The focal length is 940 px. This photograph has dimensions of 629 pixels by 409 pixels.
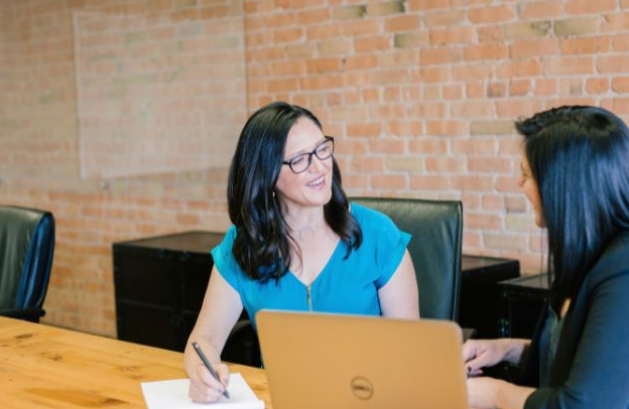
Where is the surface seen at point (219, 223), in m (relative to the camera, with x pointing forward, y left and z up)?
(4.77, 0.48, -0.09)

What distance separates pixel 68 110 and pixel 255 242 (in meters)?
3.55

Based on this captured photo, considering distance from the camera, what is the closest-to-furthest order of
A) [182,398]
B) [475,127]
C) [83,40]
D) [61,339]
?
[182,398] → [61,339] → [475,127] → [83,40]

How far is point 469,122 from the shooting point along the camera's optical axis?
375 cm

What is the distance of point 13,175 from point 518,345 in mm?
4664

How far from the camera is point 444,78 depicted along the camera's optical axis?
3.81m

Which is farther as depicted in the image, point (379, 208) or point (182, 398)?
point (379, 208)

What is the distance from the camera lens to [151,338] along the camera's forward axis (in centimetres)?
445

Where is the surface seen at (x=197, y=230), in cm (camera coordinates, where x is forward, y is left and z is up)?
(487, 60, -13)

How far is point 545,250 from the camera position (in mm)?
3527

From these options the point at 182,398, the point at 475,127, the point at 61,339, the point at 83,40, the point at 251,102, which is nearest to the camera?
the point at 182,398

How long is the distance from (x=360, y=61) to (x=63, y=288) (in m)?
2.69

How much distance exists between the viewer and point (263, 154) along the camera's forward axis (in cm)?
231

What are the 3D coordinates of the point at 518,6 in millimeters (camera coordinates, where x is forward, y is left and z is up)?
(3542, -767, 744)

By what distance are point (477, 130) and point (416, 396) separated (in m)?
2.47

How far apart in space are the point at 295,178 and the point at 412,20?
1794 millimetres

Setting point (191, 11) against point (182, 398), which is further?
point (191, 11)

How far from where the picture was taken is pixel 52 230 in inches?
133

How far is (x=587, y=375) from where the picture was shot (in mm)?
1480

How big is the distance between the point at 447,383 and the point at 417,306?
1114 millimetres

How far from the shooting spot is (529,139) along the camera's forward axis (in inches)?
64.7

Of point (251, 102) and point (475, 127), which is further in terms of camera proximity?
point (251, 102)

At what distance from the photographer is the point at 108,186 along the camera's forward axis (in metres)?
5.39
